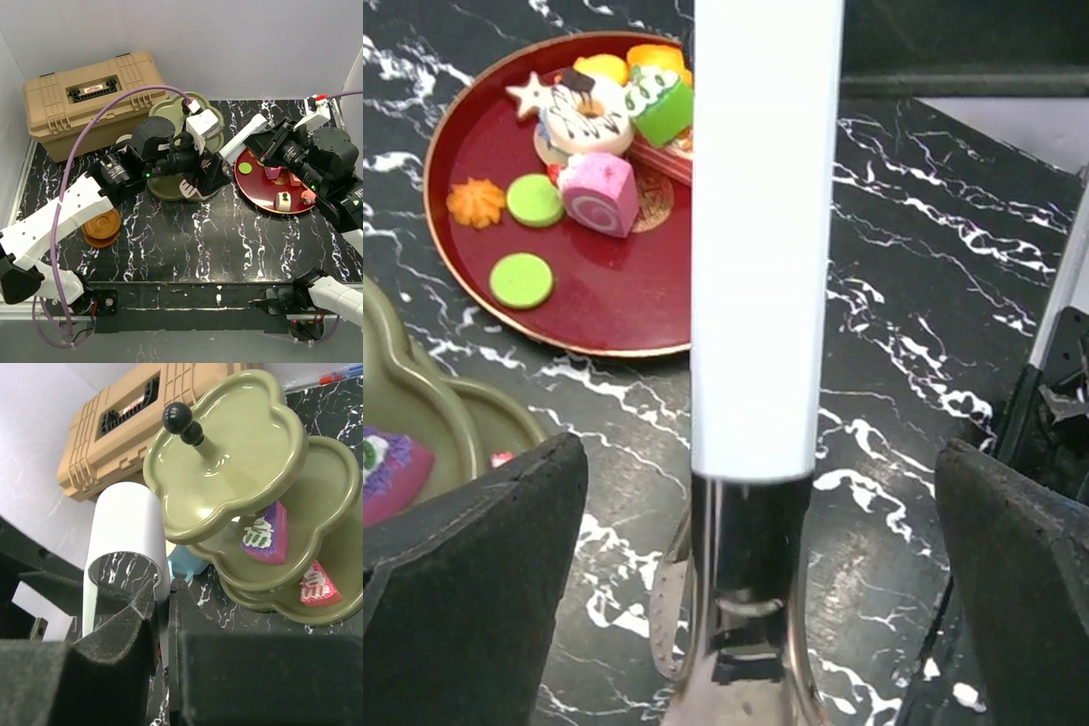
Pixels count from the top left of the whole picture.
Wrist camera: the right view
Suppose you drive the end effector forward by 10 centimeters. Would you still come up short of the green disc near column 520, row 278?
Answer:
yep
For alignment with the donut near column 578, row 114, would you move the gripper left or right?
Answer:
left
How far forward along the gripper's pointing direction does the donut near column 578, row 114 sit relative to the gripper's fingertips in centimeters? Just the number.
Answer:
36.7
